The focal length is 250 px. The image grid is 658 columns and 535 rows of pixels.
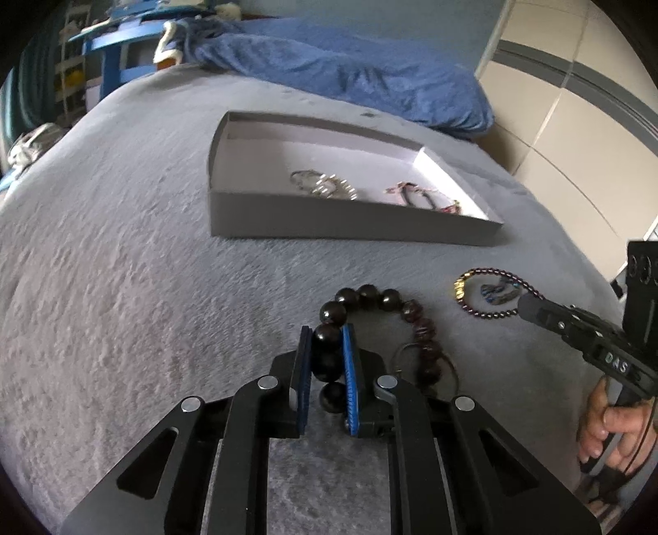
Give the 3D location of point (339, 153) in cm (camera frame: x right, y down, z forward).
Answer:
(1.4, -15.2, 30.1)

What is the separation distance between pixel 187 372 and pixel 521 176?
1746 mm

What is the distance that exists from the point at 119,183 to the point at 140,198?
43 mm

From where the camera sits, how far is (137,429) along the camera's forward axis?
69 millimetres

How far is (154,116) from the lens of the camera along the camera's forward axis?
0.27 metres

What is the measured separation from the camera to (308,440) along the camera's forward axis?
0.302 ft

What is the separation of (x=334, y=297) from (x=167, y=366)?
0.10m

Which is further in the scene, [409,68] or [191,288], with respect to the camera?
[409,68]

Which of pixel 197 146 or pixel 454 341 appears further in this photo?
pixel 197 146

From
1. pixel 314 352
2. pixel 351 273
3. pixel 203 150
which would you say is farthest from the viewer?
pixel 203 150

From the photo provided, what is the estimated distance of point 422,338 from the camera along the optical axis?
14.2cm

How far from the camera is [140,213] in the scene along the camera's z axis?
14.8 cm

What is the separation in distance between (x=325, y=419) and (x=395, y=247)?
143 millimetres

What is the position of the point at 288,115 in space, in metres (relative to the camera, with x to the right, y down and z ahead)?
(-0.049, -0.190, 0.264)

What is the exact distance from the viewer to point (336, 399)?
0.328ft

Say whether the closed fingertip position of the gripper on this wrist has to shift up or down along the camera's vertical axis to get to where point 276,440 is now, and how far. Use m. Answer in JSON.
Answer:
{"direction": "down", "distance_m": 0.037}

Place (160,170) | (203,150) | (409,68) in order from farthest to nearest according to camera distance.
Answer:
(409,68) > (203,150) > (160,170)

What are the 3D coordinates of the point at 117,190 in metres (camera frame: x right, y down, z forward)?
(-0.184, -0.071, 0.155)

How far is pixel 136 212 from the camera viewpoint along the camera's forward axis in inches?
5.80

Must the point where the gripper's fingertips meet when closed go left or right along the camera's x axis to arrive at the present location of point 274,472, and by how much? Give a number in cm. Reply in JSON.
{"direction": "left", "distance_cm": 2.2}

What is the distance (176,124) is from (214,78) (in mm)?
502

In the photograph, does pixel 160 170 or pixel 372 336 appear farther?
pixel 160 170

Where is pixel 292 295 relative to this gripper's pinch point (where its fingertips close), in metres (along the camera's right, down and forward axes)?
(-0.020, -0.021, 0.012)

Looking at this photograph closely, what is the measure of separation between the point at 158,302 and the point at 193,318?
23 mm

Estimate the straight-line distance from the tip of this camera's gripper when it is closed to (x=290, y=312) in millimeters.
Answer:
25

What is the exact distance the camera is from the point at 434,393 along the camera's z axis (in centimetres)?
12.0

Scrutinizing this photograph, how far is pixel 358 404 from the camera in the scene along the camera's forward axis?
7.1 cm
